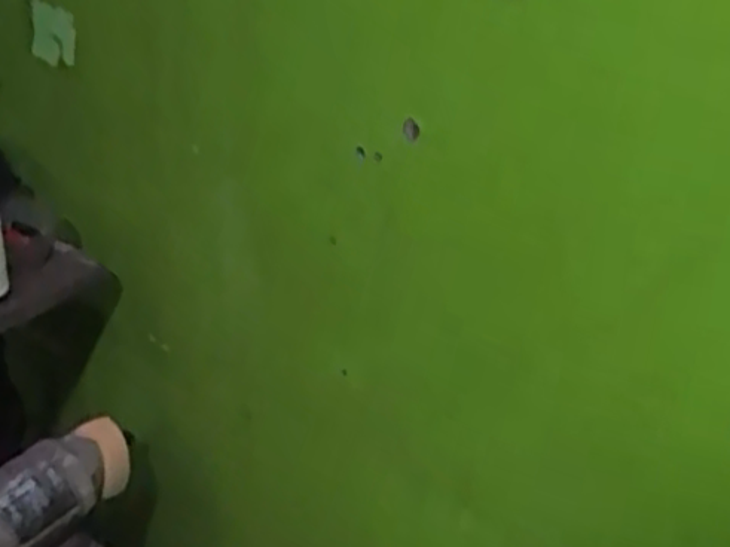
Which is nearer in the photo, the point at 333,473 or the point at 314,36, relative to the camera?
the point at 314,36

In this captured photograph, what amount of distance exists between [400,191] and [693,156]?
392 mm

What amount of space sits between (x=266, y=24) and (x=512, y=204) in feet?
1.063

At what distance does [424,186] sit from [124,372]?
68.6 centimetres

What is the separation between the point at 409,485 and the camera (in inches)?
46.50

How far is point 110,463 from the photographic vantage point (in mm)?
1318

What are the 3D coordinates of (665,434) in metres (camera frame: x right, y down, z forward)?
(0.307, 0.165, 0.952)

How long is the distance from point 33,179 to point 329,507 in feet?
2.034

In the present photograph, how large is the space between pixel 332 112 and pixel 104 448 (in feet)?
2.079

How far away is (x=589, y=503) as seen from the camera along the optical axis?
3.451 ft

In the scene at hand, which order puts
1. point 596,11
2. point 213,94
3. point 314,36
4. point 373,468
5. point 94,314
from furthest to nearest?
1. point 94,314
2. point 373,468
3. point 213,94
4. point 314,36
5. point 596,11

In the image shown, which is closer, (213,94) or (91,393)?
(213,94)

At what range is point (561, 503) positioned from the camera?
1.073 metres

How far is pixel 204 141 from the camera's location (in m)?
1.126

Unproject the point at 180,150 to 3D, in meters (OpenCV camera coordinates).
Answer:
(-0.224, -0.149, 1.153)

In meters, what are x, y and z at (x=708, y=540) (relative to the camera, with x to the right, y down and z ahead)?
(0.359, 0.279, 0.971)

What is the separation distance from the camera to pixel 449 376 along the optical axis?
3.600 ft

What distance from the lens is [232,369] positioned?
1265mm

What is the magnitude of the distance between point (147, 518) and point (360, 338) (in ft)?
2.030

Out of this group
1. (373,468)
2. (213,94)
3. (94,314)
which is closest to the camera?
(213,94)

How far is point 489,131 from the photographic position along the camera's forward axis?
32.98 inches

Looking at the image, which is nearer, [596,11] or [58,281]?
[596,11]

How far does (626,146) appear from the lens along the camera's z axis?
694 millimetres
